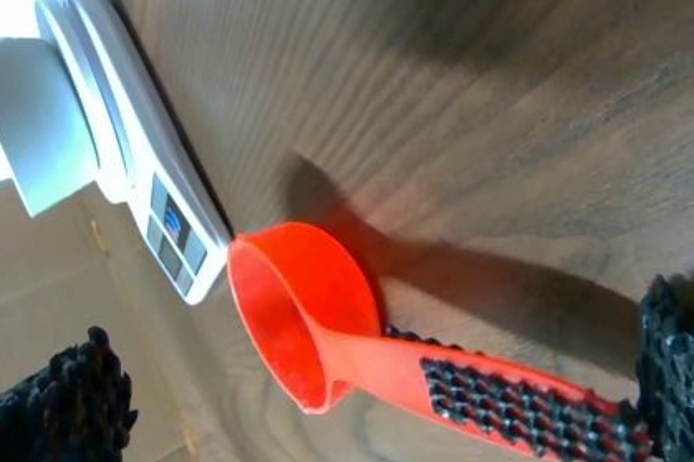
In this image, the scale at pixel x=75, y=110 sits on the gripper's left.
The Euclidean distance from the gripper fingertips to the scoop at pixel x=297, y=277 is 7.5 cm.
For the fingertips to be even with the scale at pixel x=75, y=110, the arm must advance 23.3 cm.
